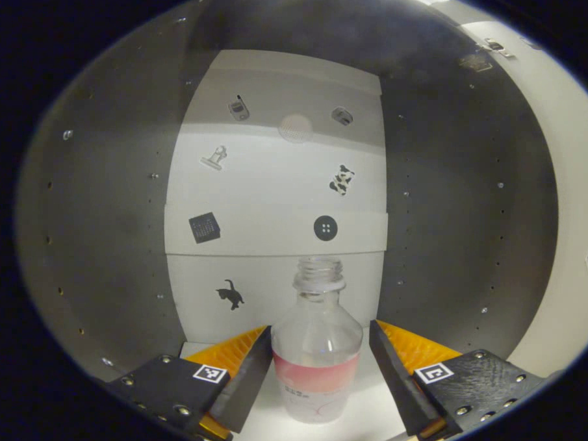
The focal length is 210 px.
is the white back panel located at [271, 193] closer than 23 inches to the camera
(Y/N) Y
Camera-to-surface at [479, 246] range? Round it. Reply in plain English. Depth: 7 inches.
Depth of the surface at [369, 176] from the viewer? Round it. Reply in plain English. About 14 inches.
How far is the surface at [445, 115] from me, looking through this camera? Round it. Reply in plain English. It's roughly 8 inches from the lens.
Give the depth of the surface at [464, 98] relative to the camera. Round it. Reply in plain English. Roughly 7 inches from the viewpoint.
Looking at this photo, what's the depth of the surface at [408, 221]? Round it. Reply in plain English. Roughly 12 inches from the viewpoint.
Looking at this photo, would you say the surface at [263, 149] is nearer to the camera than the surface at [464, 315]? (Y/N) N
